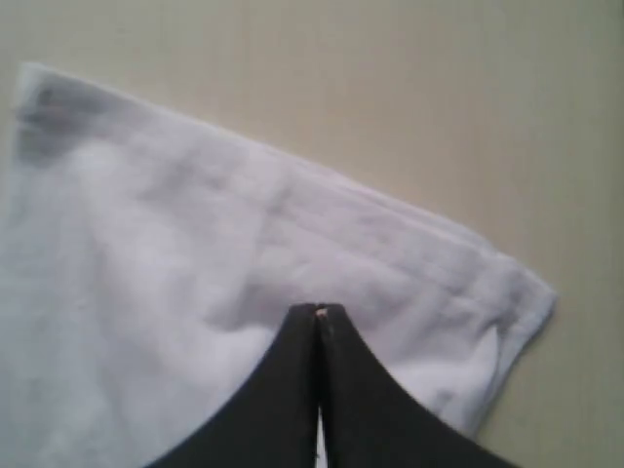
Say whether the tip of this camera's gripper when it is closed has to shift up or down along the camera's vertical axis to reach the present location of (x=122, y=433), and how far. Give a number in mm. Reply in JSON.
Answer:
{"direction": "down", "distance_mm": 61}

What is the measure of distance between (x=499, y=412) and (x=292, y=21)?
0.203 meters

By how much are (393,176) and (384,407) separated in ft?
0.507

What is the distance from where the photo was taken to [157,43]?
205 millimetres

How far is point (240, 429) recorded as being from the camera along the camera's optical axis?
2.66 inches

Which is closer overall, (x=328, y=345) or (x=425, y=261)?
(x=328, y=345)

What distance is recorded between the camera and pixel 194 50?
0.206 m

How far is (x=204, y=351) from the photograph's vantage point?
20.7 cm

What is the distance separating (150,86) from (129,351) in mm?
112

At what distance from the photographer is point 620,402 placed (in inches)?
9.22

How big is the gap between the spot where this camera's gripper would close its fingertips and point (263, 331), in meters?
0.098

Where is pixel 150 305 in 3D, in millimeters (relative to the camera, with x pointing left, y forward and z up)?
(67, 204, -39)

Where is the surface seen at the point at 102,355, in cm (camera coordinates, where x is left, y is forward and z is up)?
(8.6, 20.1, -5.9)

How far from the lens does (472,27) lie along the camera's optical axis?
22.0cm

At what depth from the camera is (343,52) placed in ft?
0.702

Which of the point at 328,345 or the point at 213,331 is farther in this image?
the point at 213,331

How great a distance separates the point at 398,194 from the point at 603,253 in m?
0.103

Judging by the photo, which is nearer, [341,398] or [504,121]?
[341,398]

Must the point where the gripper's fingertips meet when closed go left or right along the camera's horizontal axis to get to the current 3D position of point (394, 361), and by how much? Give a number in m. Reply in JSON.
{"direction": "right", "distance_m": 0.037}

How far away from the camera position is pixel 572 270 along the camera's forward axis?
229mm

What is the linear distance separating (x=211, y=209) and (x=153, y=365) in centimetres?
7.0

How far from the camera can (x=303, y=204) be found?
214mm

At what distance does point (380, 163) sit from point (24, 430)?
0.188m

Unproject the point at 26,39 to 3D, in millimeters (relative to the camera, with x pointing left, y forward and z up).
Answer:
(117, 199, 71)

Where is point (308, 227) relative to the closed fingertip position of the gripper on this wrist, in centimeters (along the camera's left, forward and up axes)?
(0.2, 9.4, 2.5)
